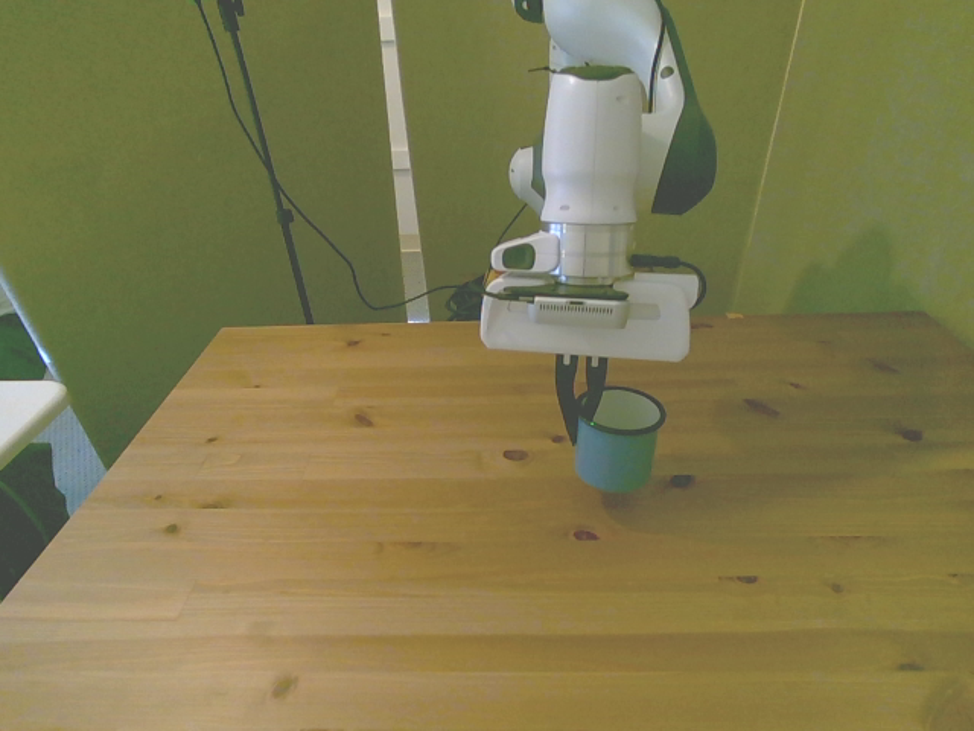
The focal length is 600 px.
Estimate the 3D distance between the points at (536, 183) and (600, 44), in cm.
22.3
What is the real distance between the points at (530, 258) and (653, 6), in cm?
33.9
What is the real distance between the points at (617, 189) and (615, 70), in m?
0.094
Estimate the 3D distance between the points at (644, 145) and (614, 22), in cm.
18.3
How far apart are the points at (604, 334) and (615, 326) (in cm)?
1.2
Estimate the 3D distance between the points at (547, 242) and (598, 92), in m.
0.128
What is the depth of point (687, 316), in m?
0.542
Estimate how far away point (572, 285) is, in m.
0.547
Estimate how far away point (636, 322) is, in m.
0.554
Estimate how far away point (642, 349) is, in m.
0.559
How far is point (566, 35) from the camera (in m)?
0.690
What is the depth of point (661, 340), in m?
0.553
